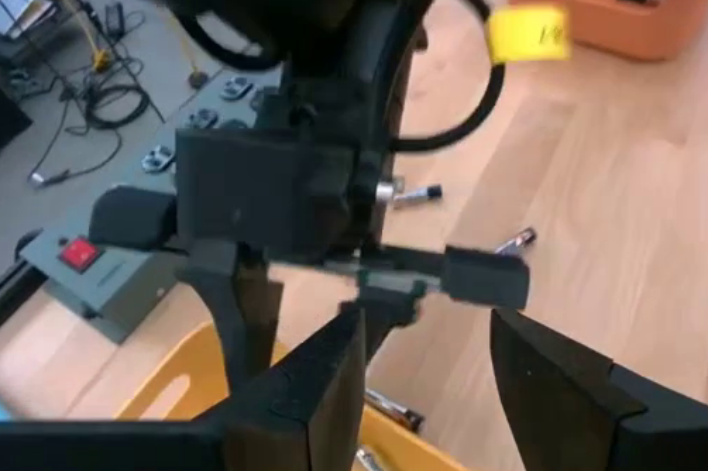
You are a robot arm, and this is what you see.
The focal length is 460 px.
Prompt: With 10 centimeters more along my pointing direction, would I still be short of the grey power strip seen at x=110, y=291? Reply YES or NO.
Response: YES

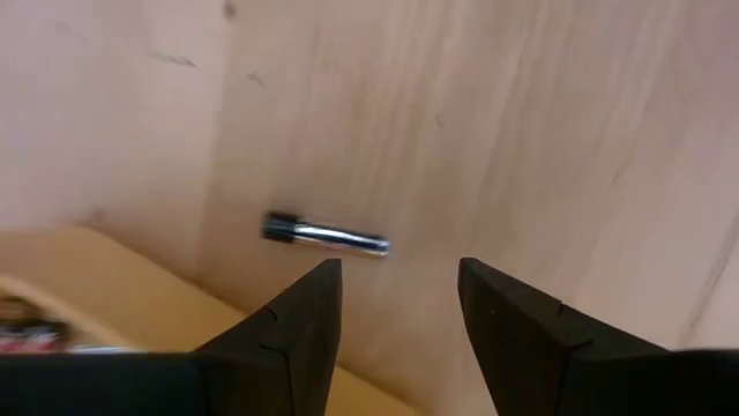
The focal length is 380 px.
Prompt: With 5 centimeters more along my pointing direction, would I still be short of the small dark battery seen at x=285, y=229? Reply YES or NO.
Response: NO

